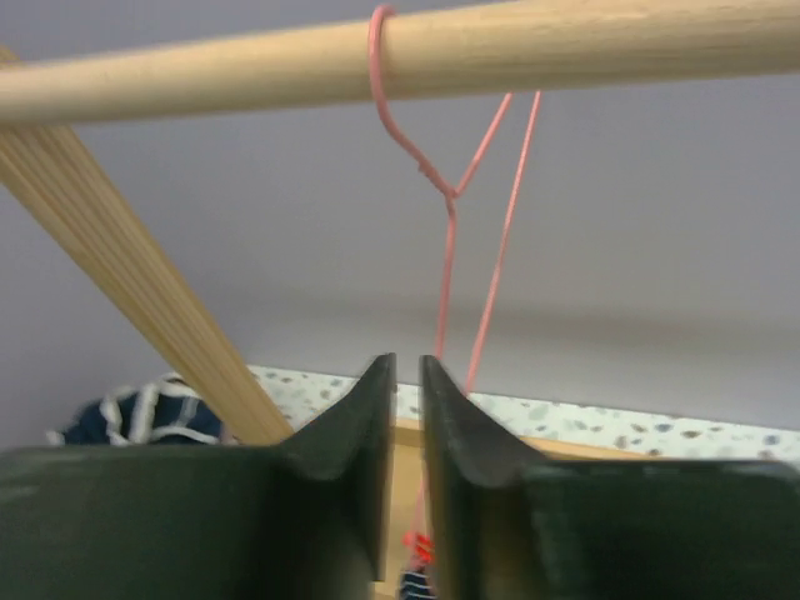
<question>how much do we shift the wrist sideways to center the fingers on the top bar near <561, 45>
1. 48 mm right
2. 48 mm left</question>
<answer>1. 48 mm right</answer>
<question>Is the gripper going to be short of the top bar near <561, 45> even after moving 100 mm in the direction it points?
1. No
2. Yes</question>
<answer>1. No</answer>
